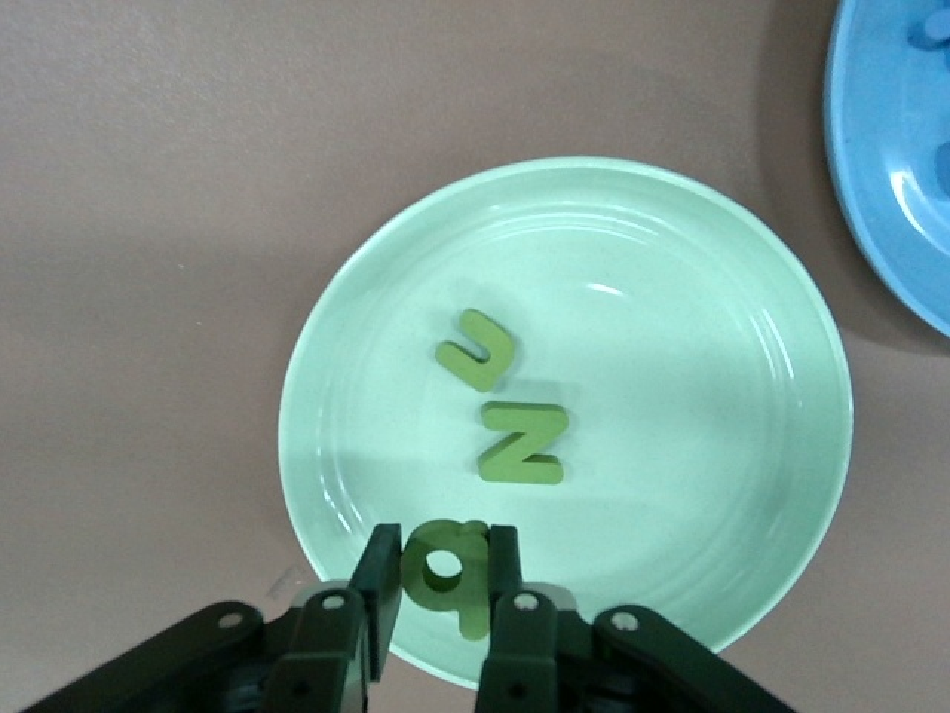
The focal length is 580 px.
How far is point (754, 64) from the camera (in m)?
0.20
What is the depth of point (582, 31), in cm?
19.2
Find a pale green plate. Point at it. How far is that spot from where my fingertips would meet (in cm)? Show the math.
Where the fingertips would meet: pixel (443, 580), depth ≈ 16.4 cm
Pale green plate: pixel (714, 446), depth ≈ 22.2 cm
Forward = object depth - fingertip depth = 22.2 - 16.4 = 5.8 cm
Right of the fingertips ≈ 10.1 cm
Down from the fingertips ≈ -3.0 cm
Total distance = sqrt(forward^2 + right^2 + down^2) = sqrt(5.8^2 + 10.1^2 + (-3.0)^2) = 12.0 cm
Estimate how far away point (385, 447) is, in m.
0.22
